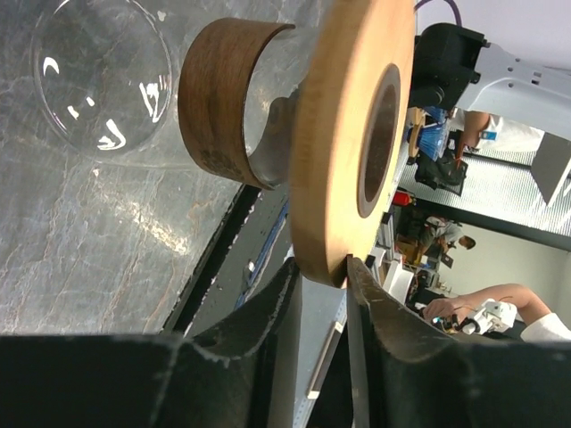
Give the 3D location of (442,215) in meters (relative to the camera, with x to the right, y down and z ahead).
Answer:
(1.841, 0.016, 4.334)

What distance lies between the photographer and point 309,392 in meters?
0.725

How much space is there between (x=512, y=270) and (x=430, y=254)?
173.6cm

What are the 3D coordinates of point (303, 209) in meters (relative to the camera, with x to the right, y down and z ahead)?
(0.005, -0.001, 0.107)

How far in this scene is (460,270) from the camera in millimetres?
4861

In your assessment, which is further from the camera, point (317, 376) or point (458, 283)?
point (458, 283)

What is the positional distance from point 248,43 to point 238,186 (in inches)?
8.18

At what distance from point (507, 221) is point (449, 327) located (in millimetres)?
3607

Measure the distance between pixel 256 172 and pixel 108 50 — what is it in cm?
11.4

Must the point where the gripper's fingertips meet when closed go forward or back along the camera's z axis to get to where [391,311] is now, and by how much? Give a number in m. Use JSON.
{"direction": "back", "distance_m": 0.061}

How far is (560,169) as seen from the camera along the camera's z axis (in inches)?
36.43

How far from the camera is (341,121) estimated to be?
10.0 centimetres

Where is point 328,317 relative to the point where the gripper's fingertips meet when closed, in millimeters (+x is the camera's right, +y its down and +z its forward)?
(68, 178, 576)

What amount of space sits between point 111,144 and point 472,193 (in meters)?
4.474

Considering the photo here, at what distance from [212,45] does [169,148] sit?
0.410 ft

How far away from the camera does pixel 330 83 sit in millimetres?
99

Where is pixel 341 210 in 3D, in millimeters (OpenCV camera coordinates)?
(17, -1, 117)

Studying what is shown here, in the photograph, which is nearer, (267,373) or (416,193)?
(267,373)

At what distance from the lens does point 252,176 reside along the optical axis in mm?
158

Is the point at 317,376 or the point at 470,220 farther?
the point at 470,220

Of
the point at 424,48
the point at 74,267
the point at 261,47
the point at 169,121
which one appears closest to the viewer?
the point at 261,47

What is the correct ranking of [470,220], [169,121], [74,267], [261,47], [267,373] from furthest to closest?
1. [470,220]
2. [169,121]
3. [74,267]
4. [261,47]
5. [267,373]

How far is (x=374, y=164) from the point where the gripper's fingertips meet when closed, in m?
0.048

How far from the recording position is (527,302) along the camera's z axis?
40.17 inches

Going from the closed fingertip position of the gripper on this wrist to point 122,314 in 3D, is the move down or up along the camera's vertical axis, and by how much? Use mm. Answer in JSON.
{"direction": "down", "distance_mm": 47}

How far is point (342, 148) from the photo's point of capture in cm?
10.5

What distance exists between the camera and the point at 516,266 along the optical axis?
4052 mm
